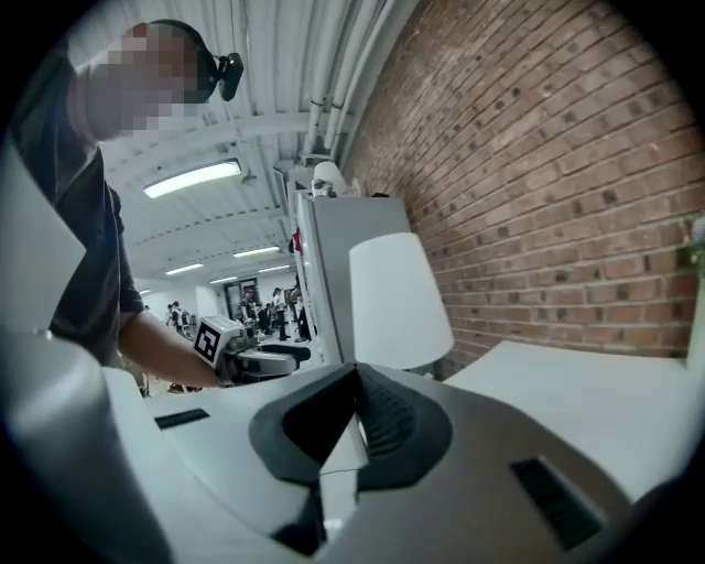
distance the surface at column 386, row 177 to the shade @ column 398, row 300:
115.8 centimetres
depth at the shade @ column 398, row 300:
22.2 centimetres
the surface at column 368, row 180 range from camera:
131.0 centimetres
